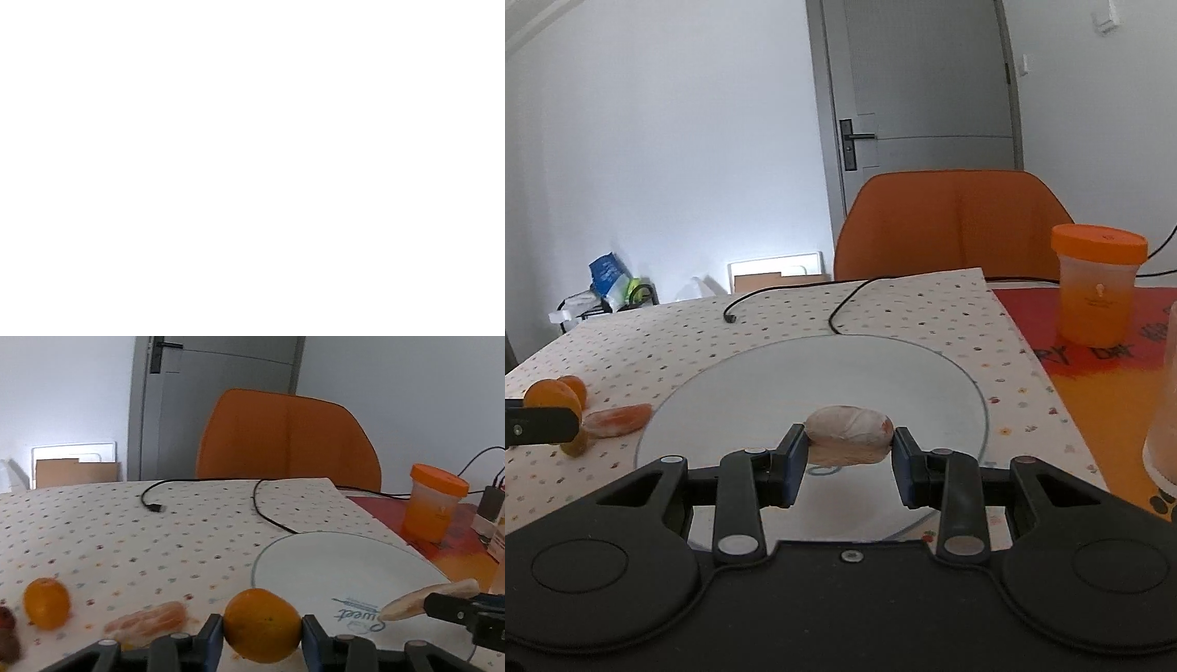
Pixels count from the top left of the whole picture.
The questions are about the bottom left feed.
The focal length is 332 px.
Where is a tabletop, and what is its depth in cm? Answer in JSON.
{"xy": [90, 531], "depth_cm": 34.9}
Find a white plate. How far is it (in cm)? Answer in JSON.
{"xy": [338, 567], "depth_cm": 33.7}
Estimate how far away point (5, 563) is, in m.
0.266
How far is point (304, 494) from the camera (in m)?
0.558
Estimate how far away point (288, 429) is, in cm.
78.6
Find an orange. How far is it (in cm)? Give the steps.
Position in the image: (262, 624)
Endpoints: (241, 656), (281, 598)
Size in the image = √((281 - 241)² + (656 - 598)²) = 70 px
Real size ≈ 3.1 cm
Depth = focal length · real size / size in the image = 332 · 3.1 / 70 = 14.7 cm
